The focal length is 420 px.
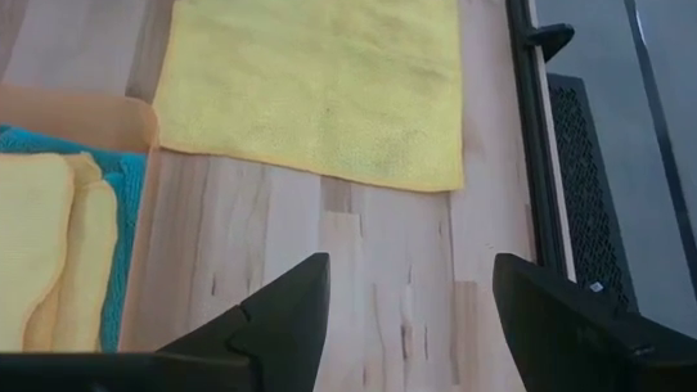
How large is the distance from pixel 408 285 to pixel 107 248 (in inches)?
9.43

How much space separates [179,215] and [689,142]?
2.236 meters

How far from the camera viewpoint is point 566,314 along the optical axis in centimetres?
7.1

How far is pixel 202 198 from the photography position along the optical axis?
1.177ft

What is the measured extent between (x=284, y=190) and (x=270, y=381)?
0.319 metres

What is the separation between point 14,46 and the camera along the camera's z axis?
36.1 centimetres

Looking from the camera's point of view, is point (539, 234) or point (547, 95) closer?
point (539, 234)

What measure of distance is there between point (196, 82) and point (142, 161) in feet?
0.369

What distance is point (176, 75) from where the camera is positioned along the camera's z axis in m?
0.387

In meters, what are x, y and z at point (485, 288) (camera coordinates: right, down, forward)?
(0.132, 0.089, 0.395)

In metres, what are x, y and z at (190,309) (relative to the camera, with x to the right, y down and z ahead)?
(-0.122, 0.088, 0.331)

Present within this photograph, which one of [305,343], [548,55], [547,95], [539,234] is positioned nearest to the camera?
[305,343]

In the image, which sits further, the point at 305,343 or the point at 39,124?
the point at 39,124

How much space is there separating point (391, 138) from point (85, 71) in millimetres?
278

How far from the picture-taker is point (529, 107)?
1.519 feet

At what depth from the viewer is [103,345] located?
11.09 inches

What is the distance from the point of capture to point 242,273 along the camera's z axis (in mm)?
348

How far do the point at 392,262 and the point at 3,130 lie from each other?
1.046ft

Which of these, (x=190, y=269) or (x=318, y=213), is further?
(x=318, y=213)

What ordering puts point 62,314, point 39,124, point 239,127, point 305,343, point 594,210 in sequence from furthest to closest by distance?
point 594,210
point 239,127
point 39,124
point 62,314
point 305,343

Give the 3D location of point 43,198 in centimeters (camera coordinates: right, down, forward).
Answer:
(-20.8, 0.2, 29.5)

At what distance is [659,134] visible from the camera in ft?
5.768

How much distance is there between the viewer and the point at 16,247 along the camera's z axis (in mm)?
283
